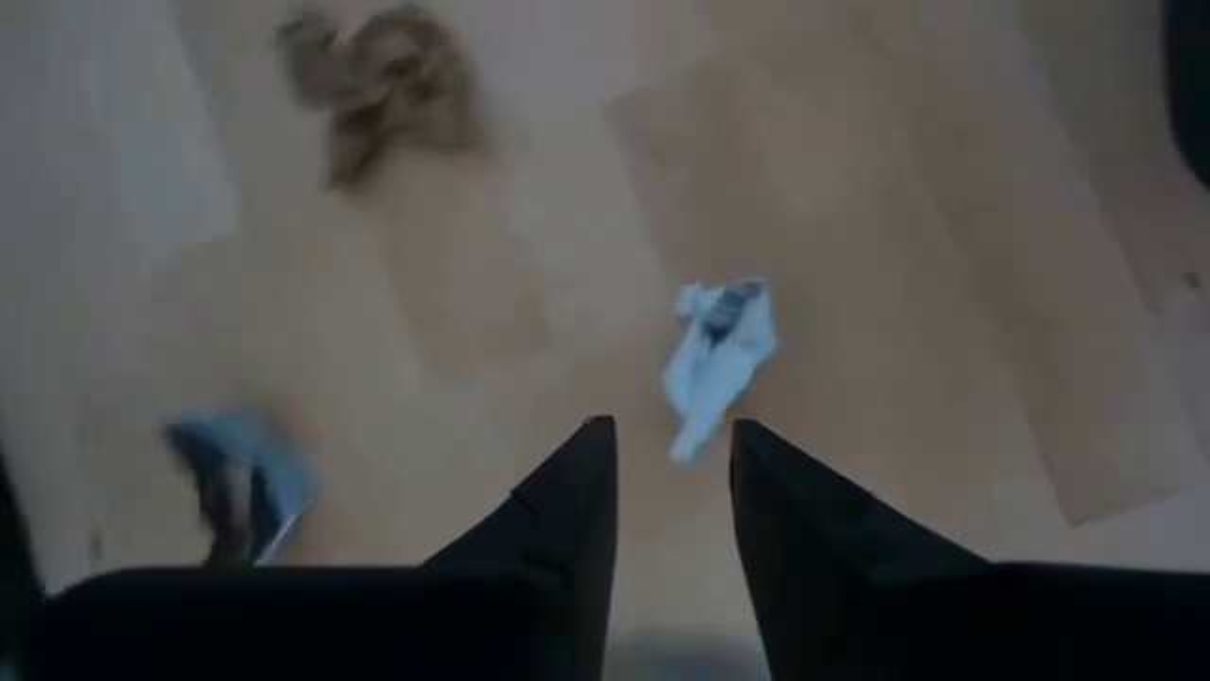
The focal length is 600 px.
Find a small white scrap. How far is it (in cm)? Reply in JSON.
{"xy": [719, 360], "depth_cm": 18.7}
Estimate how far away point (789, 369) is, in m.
0.193
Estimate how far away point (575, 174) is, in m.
0.199
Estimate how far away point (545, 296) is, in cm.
20.1
